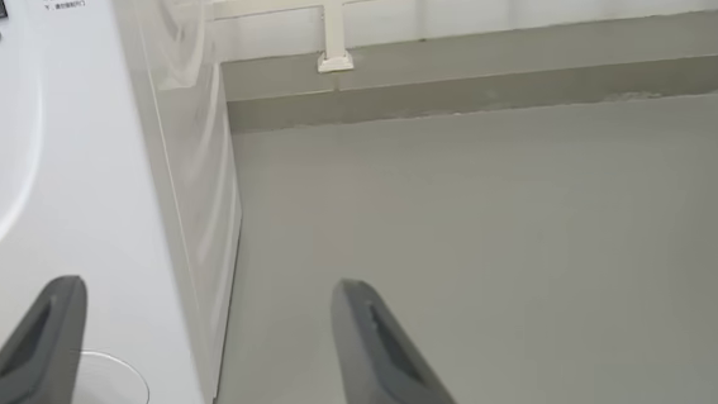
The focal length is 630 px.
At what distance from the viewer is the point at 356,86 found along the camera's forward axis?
4.147 feet

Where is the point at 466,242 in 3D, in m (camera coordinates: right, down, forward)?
(0.141, 0.055, 0.938)

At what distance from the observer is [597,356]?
0.754 meters

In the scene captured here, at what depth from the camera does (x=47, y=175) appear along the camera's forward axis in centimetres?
45.8

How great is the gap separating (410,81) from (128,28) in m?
0.890

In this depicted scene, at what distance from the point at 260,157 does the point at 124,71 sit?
77.1 cm

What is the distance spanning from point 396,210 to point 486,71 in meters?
0.413

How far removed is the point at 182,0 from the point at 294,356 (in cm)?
41.9

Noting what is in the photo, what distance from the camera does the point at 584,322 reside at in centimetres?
80.0

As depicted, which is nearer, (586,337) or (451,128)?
(586,337)

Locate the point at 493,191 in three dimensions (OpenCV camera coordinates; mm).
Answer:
(196, -16, 1052)

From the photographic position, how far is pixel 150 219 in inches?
19.20

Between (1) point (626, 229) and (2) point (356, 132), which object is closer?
(1) point (626, 229)

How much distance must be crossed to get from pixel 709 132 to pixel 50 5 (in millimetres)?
1100

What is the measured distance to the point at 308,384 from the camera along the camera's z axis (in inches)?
27.91

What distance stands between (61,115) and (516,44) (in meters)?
1.119

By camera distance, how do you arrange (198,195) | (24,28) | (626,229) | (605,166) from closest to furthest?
1. (24,28)
2. (198,195)
3. (626,229)
4. (605,166)

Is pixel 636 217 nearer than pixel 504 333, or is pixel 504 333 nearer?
pixel 504 333

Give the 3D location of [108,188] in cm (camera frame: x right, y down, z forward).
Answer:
(-19.4, -1.1, 46.8)

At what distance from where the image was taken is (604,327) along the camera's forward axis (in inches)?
31.22

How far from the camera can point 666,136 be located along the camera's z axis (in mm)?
1180

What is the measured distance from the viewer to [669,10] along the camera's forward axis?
1451 millimetres

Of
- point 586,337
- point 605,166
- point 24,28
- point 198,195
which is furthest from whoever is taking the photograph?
point 605,166
